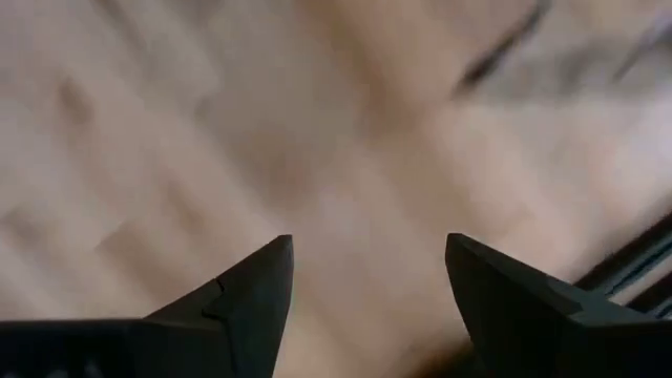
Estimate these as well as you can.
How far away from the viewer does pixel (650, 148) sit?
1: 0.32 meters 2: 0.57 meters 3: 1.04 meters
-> 1
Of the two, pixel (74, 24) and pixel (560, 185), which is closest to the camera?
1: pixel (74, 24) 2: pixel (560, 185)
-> 1
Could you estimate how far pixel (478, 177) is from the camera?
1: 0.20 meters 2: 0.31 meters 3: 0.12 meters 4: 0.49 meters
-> 2
